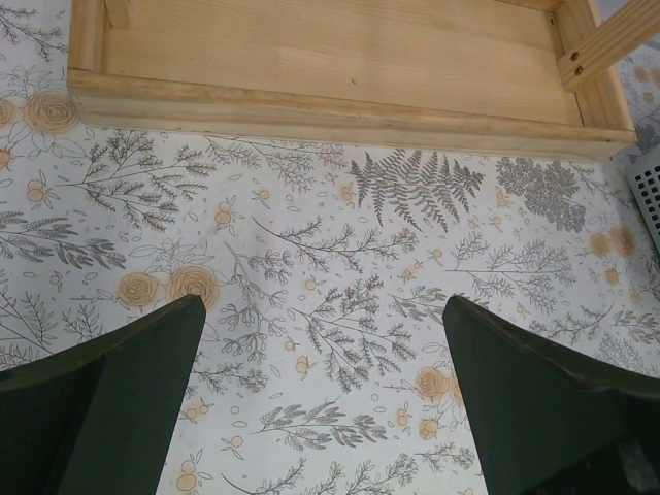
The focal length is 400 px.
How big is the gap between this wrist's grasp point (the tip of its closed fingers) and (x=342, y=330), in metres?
0.204

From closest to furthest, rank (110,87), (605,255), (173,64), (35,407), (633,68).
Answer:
(35,407) < (110,87) < (173,64) < (605,255) < (633,68)

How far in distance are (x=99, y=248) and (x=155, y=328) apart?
23.6 cm

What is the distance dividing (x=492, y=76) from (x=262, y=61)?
0.275 m

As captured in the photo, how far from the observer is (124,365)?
0.092 meters

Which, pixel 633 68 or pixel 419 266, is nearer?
pixel 419 266

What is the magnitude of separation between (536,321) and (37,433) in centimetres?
43.7

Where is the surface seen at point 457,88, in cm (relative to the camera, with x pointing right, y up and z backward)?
(14.2, 18.8, -45.2)

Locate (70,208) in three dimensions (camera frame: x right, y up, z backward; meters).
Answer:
(-0.201, 0.034, -0.304)

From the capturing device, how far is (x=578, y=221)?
468 millimetres

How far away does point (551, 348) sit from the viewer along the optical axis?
9.4cm

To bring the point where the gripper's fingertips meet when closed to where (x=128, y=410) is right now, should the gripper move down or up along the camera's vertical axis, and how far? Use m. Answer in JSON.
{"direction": "down", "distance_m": 0.019}

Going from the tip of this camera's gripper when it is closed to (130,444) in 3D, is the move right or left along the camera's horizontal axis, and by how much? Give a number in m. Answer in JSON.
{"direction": "left", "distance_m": 0.045}

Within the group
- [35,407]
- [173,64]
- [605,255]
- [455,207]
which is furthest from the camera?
[605,255]

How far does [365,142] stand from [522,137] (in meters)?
0.168

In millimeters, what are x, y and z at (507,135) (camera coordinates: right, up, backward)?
(180, 121, -408)

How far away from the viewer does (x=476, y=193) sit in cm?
43.1

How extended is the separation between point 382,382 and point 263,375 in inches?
4.05

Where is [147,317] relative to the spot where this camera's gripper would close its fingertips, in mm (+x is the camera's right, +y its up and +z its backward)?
(-50, 0, 32)

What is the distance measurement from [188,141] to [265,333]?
178 millimetres

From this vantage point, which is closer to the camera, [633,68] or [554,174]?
[554,174]

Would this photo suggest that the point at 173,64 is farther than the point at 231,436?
Yes

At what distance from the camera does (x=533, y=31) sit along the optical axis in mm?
519

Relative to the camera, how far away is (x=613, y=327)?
17.48 inches

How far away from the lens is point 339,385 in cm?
33.4

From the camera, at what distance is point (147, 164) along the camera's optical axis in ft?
1.083

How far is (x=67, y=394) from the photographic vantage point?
0.072 metres
